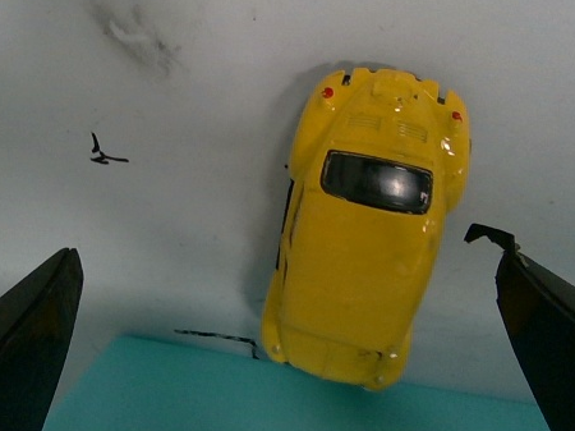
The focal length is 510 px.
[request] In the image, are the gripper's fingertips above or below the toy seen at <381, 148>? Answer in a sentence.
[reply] The gripper's fingertips appear below the toy seen at <381, 148> in the image.
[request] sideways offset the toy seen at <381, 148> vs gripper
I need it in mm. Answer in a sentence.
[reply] The lateral offset of the toy seen at <381, 148> from the gripper fingertips is 28 mm to the right.
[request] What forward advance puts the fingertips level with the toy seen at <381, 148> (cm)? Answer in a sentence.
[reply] The forward distance from the fingertips along the tool axis to the toy seen at <381, 148> is 3.0 cm.
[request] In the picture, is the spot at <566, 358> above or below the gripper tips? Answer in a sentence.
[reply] In the picture, the spot at <566, 358> is below the gripper tips.
